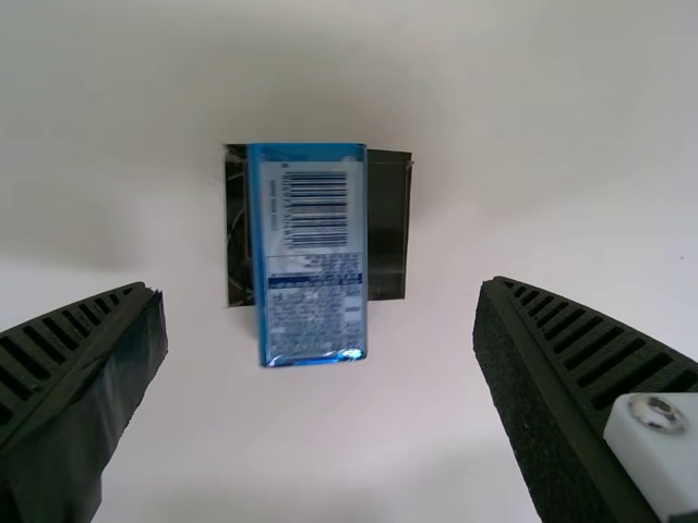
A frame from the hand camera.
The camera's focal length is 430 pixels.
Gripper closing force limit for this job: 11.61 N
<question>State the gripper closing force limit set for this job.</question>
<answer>The gripper closing force limit is 11.61 N.</answer>
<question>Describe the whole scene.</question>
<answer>A blue rectangular package with a printed label lies on top of a dark, flat, squarish item on a pale surface. Two black, ridged gripper fingers reach in from the lower left and lower right, and a white part with a metal screw shows at the right edge.</answer>
<question>Estimate depth: the spot at x=220, y=402. I need it in millimeters. Roughly is fine.</question>
<answer>169 mm</answer>
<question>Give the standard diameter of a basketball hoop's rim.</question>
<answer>18 inches (about 46 cm)</answer>
<question>distance from camera to the spot at x=504, y=267? I need it in millimeters. Roughly is fine.</question>
<answer>181 mm</answer>
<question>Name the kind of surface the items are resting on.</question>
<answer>A plain, whitish surface</answer>
<question>camera to the spot at x=642, y=408 longer than camera to the dark square near x=389, y=229? Answer yes or no.</question>
<answer>No</answer>
<question>distance from camera to the blue box near x=313, y=267? I need it in millimeters. Roughly is fine.</question>
<answer>143 mm</answer>
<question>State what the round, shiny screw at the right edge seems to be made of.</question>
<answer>It seems to be made of metal.</answer>
